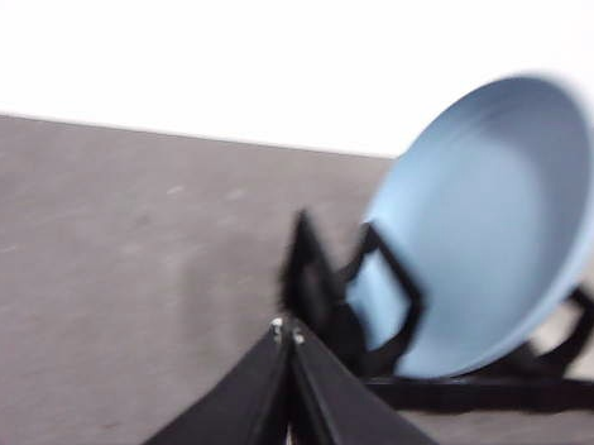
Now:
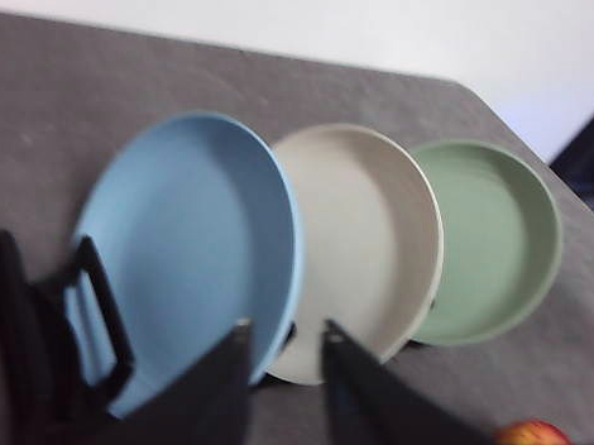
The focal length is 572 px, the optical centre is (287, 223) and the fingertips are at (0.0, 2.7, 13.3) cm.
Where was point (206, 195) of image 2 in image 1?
[494, 169]
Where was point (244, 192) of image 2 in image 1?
[536, 157]
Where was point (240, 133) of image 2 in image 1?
[539, 88]
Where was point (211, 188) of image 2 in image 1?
[498, 166]
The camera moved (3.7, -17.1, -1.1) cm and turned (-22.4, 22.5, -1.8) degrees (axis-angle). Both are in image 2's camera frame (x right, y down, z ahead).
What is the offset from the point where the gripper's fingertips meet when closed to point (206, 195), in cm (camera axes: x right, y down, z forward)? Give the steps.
Same point in image 1: (494, 169)
Lens distortion: small
With the camera's turn undone = (494, 169) rotated by (22.4, -22.5, 1.8) degrees = (274, -66)
Shift in y = -66 - 195 = -261 px
Pixels from centre = -66 - 223 = -289 px
Depth = (focal length * move down - pixels from centre * move ahead) / shift = (572 * (-17.1) - (-289) * (-1.1)) / (-261) = (-9781.2 - 317.9) / (-261) = -10099.1 / (-261) = 38.7 cm
Right of the camera = (x - centre x) * depth / focal length = (206 - 287) * 38.7 / 572 = -5.5 cm
Down from the camera = (y - centre y) * depth / focal length = (195 - 223) * 38.7 / 572 = -1.9 cm
From the fingertips = (right, down, depth) - fingertips = (-5.5, -1.9, 38.7) - (0.0, 2.7, 13.3) = (-5.5, -4.6, 25.4) cm
If I closed now, would that point be between the fingertips? no
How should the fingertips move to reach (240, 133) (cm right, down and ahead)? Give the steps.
Same point in image 1: (539, 88)
Lens distortion: small
With the camera's turn undone = (539, 88) rotated by (22.4, -22.5, 1.8) degrees = (327, -155)
Shift in y = -155 - 133 = -288 px
Pixels from centre = -155 - 223 = -378 px
Depth = (focal length * move down - pixels from centre * move ahead) / shift = (572 * (-17.1) - (-378) * (-1.1)) / (-288) = (-9781.2 - 415.8) / (-288) = -10197 / (-288) = 35.4 cm
Right of the camera = (x - centre x) * depth / focal length = (240 - 287) * 35.4 / 572 = -2.9 cm
Down from the camera = (y - centre y) * depth / focal length = (133 - 223) * 35.4 / 572 = -5.6 cm
From the fingertips = (right, down, depth) - fingertips = (-2.9, -5.6, 35.4) - (0.0, 2.7, 13.3) = (-2.9, -8.3, 22.1) cm
If I closed now, would that point be between the fingertips? no
